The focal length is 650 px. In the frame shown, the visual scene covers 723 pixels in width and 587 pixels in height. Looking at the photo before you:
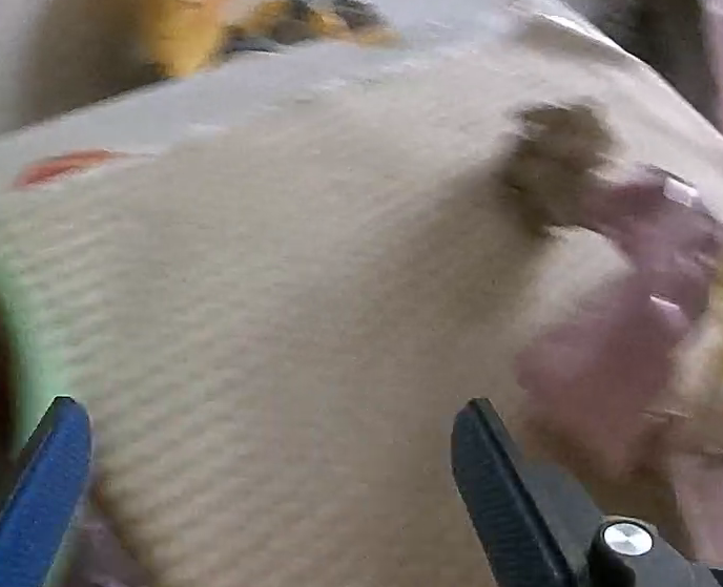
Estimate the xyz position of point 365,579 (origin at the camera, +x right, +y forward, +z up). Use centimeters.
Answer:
(0.4, 22.6, -10.7)

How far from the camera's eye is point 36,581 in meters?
0.079

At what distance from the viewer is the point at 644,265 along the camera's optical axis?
9.91 inches

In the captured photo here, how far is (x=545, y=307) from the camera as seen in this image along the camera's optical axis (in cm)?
32.6

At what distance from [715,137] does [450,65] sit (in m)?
0.254

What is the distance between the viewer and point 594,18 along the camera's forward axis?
5.115ft

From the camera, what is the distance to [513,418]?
28.4 cm

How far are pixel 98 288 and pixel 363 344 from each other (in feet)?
0.386

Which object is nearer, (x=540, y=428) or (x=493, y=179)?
(x=540, y=428)

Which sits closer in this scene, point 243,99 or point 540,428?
point 540,428

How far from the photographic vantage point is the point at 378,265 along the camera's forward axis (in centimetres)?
31.1

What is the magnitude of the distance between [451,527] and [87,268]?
0.620ft

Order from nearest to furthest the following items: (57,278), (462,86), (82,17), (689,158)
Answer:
(57,278)
(462,86)
(689,158)
(82,17)

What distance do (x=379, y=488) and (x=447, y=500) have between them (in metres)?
0.029

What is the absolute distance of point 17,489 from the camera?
8.1cm

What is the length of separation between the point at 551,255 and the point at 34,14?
51.7cm

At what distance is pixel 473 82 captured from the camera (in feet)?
1.379

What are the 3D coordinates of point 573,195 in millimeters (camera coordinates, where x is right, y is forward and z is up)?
(112, 324, 49)

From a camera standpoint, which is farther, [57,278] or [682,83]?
[682,83]

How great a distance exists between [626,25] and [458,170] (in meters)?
1.369

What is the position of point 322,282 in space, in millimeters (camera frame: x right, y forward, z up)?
(-18, 296, 5)

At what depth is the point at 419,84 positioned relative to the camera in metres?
0.403

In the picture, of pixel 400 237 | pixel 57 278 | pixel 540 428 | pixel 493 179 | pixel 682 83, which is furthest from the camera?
pixel 682 83
